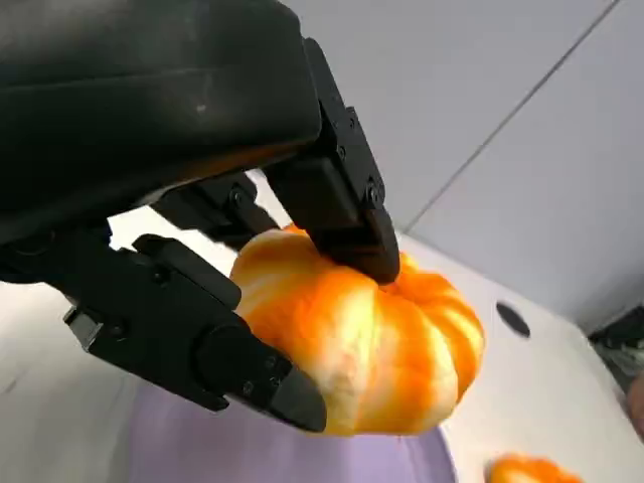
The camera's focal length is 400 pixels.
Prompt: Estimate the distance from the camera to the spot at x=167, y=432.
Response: 7.6 inches

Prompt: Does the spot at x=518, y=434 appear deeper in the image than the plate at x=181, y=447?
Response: yes

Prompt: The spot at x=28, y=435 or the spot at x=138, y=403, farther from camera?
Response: the spot at x=138, y=403

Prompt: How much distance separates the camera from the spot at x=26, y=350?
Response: 7.5 inches

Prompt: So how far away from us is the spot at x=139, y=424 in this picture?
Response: 7.5 inches

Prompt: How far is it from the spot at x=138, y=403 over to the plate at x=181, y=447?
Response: 1.2 inches

